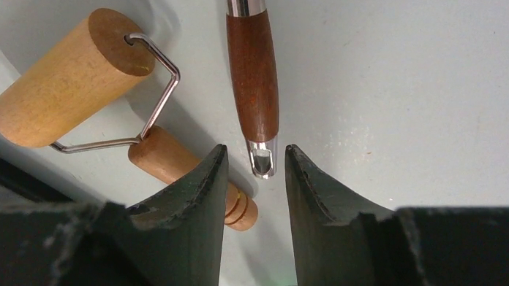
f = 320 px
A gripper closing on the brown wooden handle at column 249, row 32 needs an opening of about 2.4 cm.
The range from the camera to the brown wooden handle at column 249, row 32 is 15.2 cm.
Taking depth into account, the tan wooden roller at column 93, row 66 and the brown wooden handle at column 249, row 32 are 7.5 cm apart.
